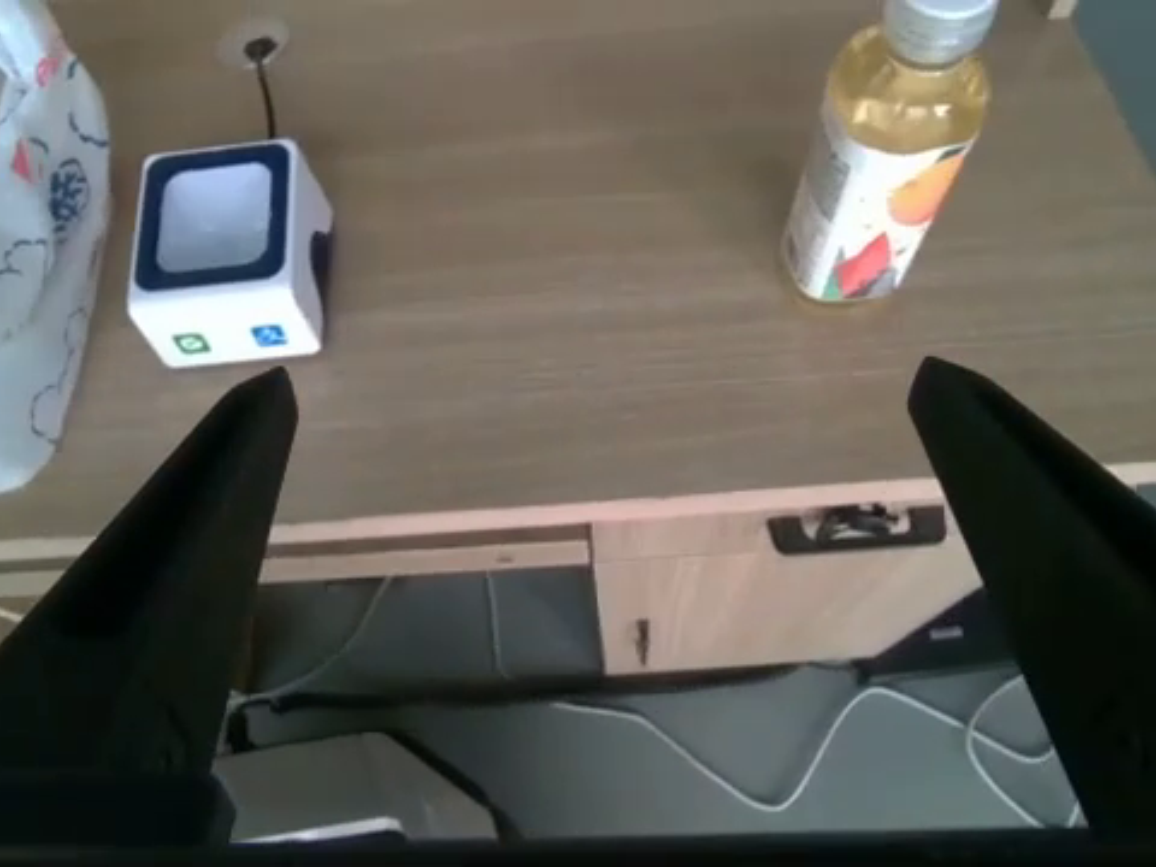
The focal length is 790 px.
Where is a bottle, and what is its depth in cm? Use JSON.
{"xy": [906, 95], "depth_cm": 33.0}
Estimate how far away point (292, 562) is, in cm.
49.9
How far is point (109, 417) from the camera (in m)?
0.443
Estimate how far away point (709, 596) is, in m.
0.644
